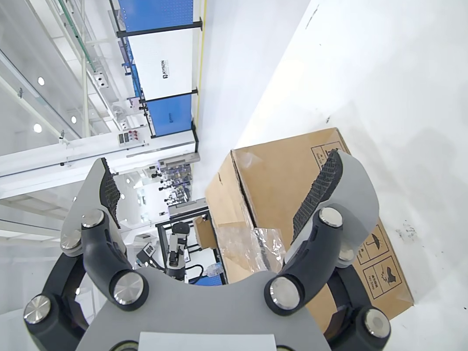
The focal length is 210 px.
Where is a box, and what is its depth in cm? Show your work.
Position in the image: (204, 229)
Endpoints: (201, 216), (207, 247)
Span in the image = √((207 − 201)² + (247 − 216)²) = 32 px
Real span ≈ 21.8 cm
Depth = focal length × real span / span in the image = 210 × 21.8 / 32 = 143.1 cm
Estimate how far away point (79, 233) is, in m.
0.079
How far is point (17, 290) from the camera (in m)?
3.753
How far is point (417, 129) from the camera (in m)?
0.185
